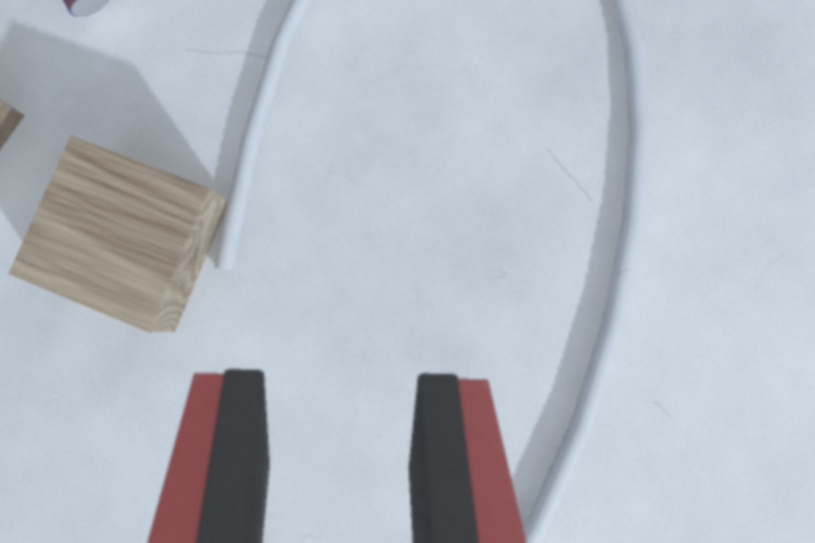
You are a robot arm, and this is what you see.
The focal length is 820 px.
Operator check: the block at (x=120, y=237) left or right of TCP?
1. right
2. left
2.
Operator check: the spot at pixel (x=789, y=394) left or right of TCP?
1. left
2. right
2.
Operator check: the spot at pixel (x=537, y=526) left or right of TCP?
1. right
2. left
1.
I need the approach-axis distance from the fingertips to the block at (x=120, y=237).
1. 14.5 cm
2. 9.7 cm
2.
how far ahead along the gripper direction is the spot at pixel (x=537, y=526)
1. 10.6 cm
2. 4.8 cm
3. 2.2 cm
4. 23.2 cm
2.
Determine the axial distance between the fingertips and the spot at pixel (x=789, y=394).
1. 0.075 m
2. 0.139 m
1.
